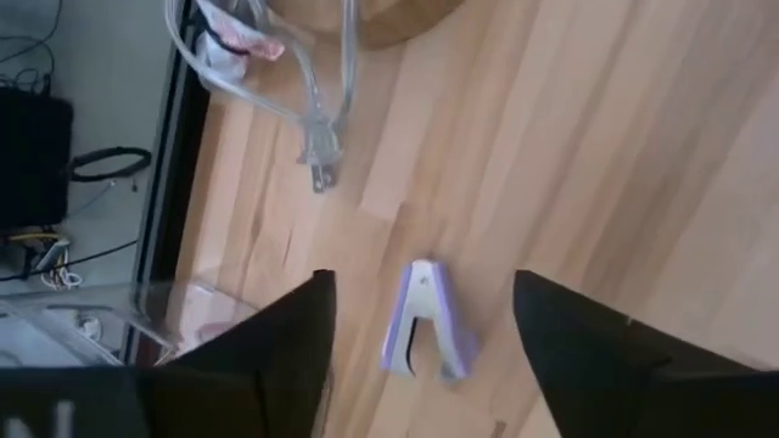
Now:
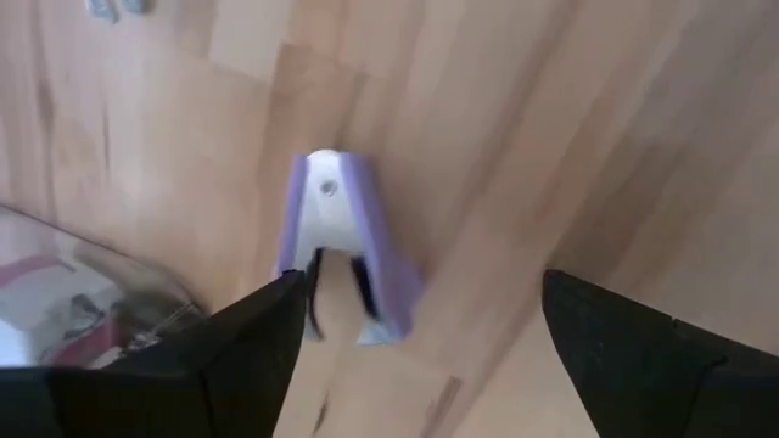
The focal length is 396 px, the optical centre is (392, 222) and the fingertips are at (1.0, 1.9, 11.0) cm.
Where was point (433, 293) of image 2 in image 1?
[485, 354]
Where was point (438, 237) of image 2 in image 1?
[488, 316]
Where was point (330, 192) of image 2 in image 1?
[425, 283]
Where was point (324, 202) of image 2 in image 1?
[420, 289]
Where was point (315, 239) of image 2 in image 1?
[414, 311]
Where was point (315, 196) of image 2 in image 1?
[416, 285]
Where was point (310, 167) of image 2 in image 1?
[414, 269]
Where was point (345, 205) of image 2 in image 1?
[432, 290]
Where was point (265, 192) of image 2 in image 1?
[381, 285]
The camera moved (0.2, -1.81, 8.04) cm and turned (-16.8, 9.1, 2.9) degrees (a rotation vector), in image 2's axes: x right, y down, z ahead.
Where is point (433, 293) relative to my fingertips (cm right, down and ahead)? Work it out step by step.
Same point in image 1: (485, 354)
Lens distortion: small
Corrected for the turn = (485, 354) rotated by (16.8, -9.1, -2.9) degrees = (420, 229)
Disparity in y = 229 - 293 = -64 px
Pixels from centre = 229 - 222 = 7 px
Depth = (focal length * move down - pixels from centre * move ahead) / disparity = (396 * (-1.81) - 7 * 8.04) / (-64) = (-716.76 - 56.28) / (-64) = -773.04 / (-64) = 12.1 cm
Right of the camera = (x - centre x) * depth / focal length = (433 - 392) * 12.1 / 396 = 1.3 cm
Down from the camera = (y - centre y) * depth / focal length = (293 - 222) * 12.1 / 396 = 2.2 cm
Offset = (right, down, depth) - fingertips = (1.3, 2.2, 12.1) - (1.0, 1.9, 11.0) = (0.3, 0.3, 1.1) cm
Between the fingers? maybe
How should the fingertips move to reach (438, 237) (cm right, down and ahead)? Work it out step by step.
Same point in image 1: (488, 316)
Lens distortion: small
Corrected for the turn = (488, 316) rotated by (16.8, -9.1, -2.9) degrees = (423, 194)
Disparity in y = 194 - 237 = -43 px
Pixels from centre = 194 - 222 = -28 px
Depth = (focal length * move down - pixels from centre * move ahead) / disparity = (396 * (-1.81) - (-28) * 8.04) / (-43) = (-716.76 - (-225.12)) / (-43) = -491.64 / (-43) = 11.4 cm
Right of the camera = (x - centre x) * depth / focal length = (438 - 392) * 11.4 / 396 = 1.3 cm
Down from the camera = (y - centre y) * depth / focal length = (237 - 222) * 11.4 / 396 = 0.4 cm
Offset = (right, down, depth) - fingertips = (1.3, 0.4, 11.4) - (1.0, 1.9, 11.0) = (0.3, -1.5, 0.4) cm
Between the fingers? maybe
